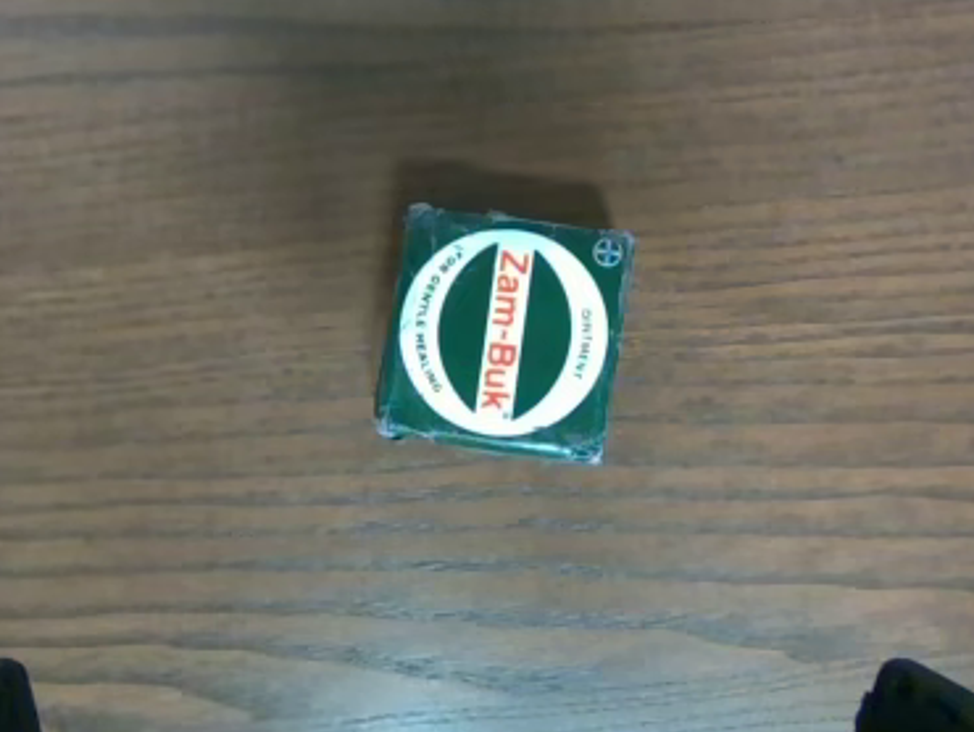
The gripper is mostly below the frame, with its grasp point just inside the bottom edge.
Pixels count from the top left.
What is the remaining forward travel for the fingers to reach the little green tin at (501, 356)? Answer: Approx. 14.2 cm.
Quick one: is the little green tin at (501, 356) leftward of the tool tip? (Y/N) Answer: N
